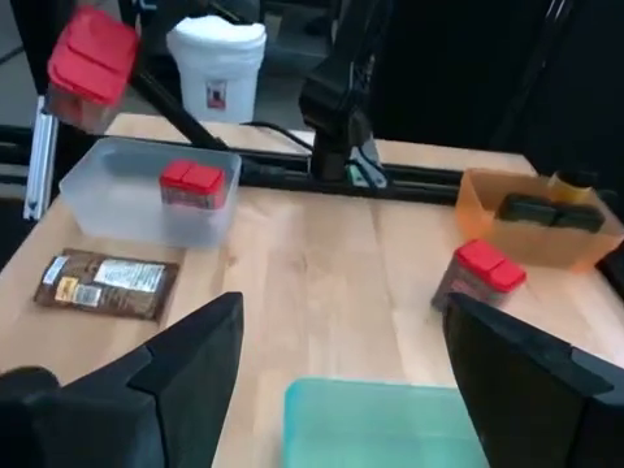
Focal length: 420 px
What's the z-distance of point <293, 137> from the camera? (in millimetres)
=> Point <293, 137> sits about 714 mm away.
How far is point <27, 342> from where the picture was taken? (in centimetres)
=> About 37.7 cm.
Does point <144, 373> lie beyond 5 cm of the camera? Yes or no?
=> Yes
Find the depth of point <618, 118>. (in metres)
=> That's 1.164 m.
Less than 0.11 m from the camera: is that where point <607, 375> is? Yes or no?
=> Yes
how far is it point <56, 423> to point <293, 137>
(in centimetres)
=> Looks like 69.9 cm.
